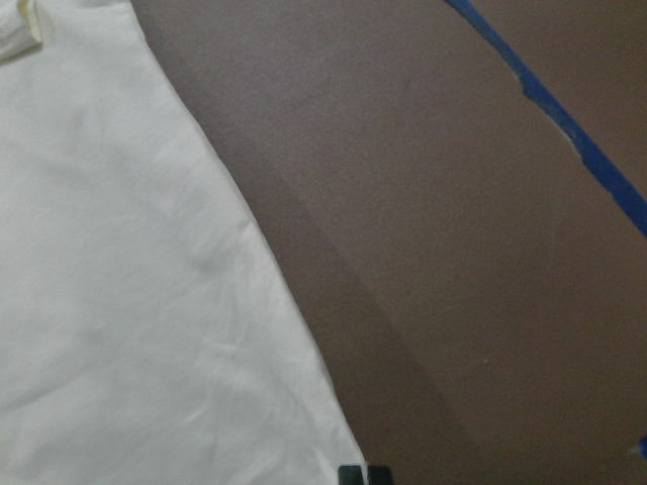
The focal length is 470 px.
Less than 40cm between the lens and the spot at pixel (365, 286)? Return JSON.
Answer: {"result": true}
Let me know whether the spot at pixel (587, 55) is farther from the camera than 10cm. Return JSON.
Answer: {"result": true}
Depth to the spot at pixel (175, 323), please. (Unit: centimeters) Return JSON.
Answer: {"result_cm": 19.6}
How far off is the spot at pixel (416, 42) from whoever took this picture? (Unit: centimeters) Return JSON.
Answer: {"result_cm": 22.3}
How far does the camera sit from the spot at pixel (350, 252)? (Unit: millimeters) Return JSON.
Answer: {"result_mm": 200}
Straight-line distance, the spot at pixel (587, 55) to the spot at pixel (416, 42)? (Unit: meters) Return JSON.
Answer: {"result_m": 0.078}
